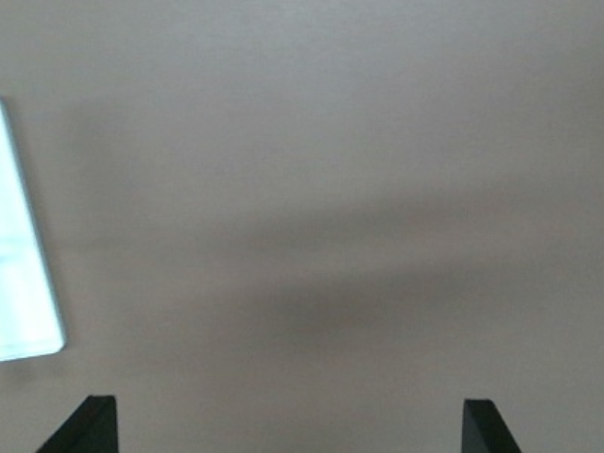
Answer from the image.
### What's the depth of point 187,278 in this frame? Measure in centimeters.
Roughly 54.1 cm from the viewpoint.

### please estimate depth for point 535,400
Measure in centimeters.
I'd say 55.2 cm.

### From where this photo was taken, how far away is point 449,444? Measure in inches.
22.4 in, roughly.

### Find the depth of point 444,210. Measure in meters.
0.509 m, roughly.

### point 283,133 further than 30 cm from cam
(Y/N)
Y

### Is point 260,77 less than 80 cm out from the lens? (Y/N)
Y

